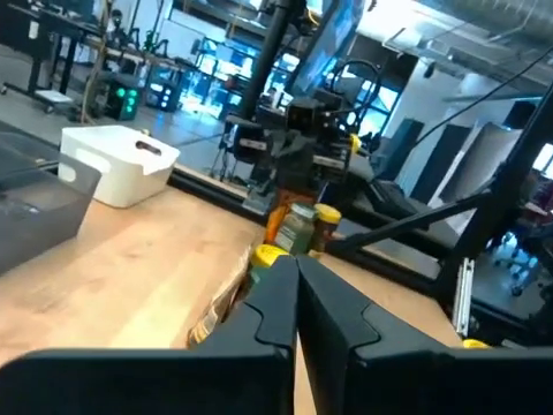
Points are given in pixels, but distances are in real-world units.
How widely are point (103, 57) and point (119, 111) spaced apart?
63.1cm

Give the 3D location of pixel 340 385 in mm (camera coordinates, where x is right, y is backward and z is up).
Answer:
(11, -64, -30)

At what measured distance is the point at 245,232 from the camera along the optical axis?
2.278 feet

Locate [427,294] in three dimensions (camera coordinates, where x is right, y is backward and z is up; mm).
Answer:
(308, -776, -178)

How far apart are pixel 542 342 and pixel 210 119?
4794 mm

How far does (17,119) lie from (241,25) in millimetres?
2907

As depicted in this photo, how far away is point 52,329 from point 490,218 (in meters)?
0.727

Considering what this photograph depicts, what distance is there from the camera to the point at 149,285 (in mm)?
416

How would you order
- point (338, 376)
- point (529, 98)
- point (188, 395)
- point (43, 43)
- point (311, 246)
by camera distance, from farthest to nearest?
point (529, 98)
point (43, 43)
point (311, 246)
point (338, 376)
point (188, 395)

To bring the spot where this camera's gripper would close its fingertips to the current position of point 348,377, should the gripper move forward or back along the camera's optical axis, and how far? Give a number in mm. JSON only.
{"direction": "back", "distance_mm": 50}

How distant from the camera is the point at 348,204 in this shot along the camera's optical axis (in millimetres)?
1030

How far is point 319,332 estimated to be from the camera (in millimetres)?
74

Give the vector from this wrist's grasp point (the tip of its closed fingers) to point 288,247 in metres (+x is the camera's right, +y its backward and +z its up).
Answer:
(0.014, -0.489, -0.043)

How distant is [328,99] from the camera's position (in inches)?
24.60

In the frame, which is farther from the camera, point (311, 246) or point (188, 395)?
point (311, 246)

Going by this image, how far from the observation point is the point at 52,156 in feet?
1.481

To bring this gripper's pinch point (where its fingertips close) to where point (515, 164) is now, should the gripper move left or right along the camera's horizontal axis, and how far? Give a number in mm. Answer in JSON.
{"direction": "right", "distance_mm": 424}

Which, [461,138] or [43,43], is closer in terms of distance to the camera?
[43,43]

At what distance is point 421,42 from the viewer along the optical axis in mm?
4807

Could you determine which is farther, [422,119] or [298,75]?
[422,119]

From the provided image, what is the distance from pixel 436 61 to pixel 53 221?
533.4cm

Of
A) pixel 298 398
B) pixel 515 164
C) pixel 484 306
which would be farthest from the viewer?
pixel 484 306

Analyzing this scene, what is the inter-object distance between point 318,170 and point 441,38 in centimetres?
505.1

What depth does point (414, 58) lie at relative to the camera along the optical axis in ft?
16.058

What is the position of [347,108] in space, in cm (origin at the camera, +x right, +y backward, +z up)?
(11.5, -62.0, 16.1)

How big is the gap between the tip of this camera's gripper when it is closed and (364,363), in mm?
57

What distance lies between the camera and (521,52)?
15.355ft
